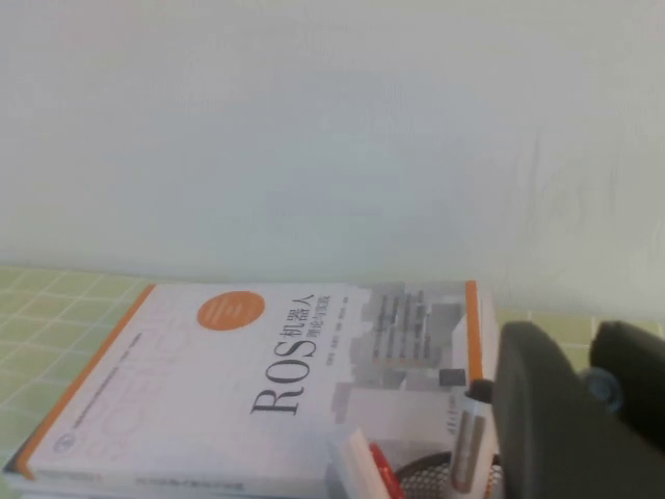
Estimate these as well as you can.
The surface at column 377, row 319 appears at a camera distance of 0.436 m.
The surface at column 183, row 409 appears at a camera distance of 0.379 m.
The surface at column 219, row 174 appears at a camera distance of 0.574 m.
